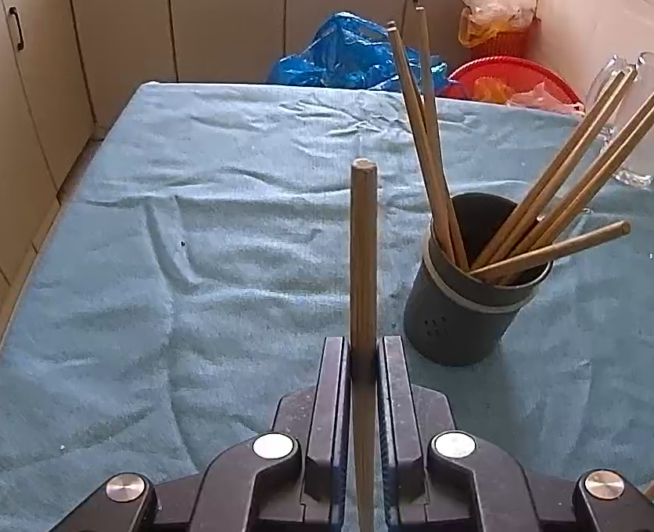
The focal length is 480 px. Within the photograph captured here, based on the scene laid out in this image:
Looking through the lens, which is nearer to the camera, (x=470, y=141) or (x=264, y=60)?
(x=470, y=141)

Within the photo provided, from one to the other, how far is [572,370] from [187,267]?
31.7cm

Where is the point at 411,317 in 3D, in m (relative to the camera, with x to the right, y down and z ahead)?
(0.060, 0.037, 0.336)

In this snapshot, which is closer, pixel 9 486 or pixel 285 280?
pixel 9 486

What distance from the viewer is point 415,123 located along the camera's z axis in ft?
0.84

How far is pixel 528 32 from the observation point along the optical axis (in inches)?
44.65

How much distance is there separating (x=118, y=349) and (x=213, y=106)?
0.33 m

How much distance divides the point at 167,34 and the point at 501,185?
1307 millimetres

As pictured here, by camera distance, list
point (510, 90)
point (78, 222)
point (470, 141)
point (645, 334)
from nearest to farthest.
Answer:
point (645, 334), point (78, 222), point (470, 141), point (510, 90)

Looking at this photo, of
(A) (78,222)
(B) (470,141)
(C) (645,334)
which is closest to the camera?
(C) (645,334)

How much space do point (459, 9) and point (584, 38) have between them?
523 mm

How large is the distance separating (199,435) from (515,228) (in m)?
0.24

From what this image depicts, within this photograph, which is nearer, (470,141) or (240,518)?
(240,518)

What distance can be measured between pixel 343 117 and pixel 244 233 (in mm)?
213

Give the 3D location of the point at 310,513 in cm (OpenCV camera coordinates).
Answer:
(-0.3, 4.0, 7.0)

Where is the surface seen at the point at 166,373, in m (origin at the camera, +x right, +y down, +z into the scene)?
(-0.112, 0.076, 0.318)

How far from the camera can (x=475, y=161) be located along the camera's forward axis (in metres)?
0.50

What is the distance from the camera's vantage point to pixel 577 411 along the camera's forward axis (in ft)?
1.02

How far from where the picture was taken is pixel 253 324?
1.149 ft

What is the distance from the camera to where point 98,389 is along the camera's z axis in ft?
0.99

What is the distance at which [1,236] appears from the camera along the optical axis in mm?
1084

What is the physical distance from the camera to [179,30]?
53.14 inches

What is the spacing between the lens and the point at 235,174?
46.1cm
